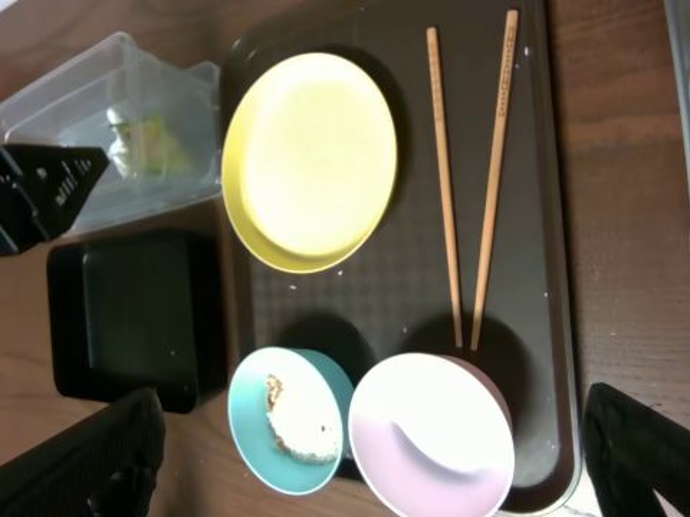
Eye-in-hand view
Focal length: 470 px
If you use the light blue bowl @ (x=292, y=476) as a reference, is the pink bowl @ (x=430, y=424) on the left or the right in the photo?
right
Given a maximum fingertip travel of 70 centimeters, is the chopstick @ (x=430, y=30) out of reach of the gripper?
no
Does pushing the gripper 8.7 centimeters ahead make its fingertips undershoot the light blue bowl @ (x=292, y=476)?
yes
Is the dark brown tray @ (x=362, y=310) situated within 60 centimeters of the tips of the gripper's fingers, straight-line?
yes
